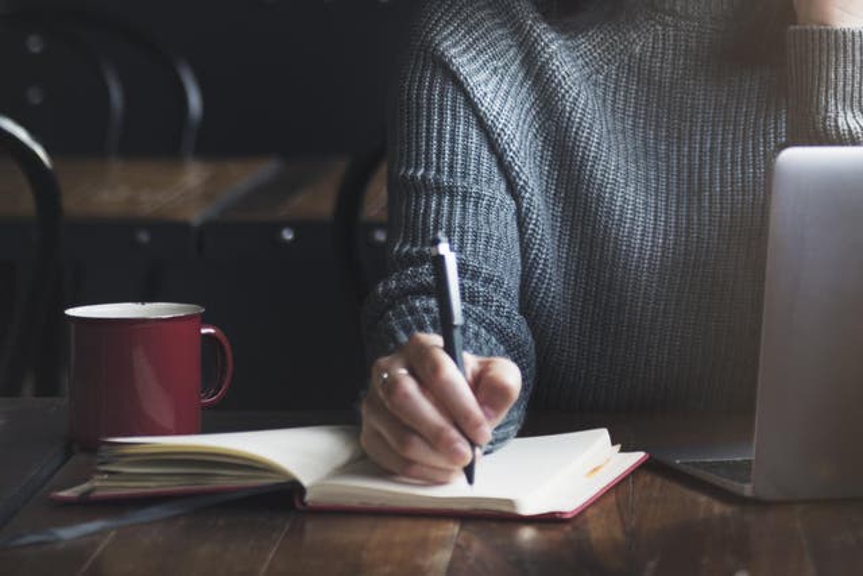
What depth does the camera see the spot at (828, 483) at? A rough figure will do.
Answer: Roughly 121 cm.
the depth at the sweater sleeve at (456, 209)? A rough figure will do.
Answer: Roughly 147 cm.
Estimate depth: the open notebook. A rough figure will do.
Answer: Roughly 123 cm.
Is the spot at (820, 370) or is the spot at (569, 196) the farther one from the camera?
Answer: The spot at (569, 196).
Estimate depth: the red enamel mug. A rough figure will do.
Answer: Roughly 130 cm.
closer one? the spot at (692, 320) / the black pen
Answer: The black pen.
